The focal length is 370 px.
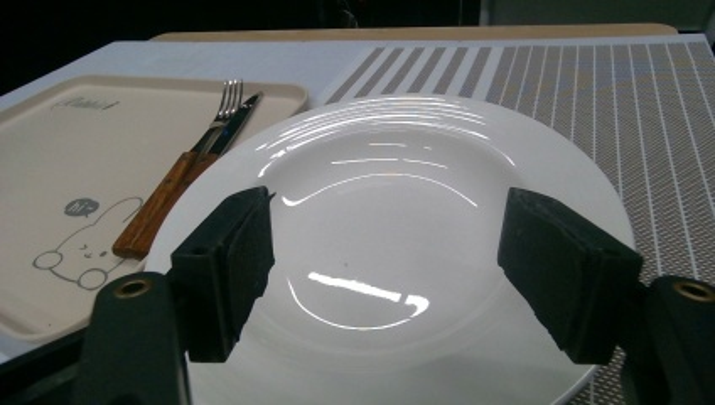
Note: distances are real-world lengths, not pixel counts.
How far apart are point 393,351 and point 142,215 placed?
0.182 metres

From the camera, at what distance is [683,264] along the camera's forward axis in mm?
164

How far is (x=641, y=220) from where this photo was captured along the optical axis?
185mm

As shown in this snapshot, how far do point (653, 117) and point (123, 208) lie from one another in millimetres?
368

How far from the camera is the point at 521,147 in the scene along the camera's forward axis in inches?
7.41

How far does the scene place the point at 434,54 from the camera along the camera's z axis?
36.7cm

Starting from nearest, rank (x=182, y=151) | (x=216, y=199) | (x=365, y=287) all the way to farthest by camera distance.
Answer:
(x=365, y=287) < (x=216, y=199) < (x=182, y=151)

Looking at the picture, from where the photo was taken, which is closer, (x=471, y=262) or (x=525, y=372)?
(x=525, y=372)

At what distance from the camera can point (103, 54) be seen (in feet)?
1.913

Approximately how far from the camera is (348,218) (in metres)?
0.209

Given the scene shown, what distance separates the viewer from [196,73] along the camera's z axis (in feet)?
1.469

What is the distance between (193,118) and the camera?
0.348 meters

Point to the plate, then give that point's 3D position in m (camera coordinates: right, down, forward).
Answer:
[397,228], at (0.022, 0.014, 0.201)

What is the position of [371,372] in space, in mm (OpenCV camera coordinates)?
(5, 59, 128)

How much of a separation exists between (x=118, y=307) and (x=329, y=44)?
1.423 ft

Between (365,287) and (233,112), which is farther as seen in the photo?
(233,112)

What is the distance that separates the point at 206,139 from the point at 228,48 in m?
0.259

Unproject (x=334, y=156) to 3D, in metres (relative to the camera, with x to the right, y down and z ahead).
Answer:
(-0.014, -0.029, 0.233)
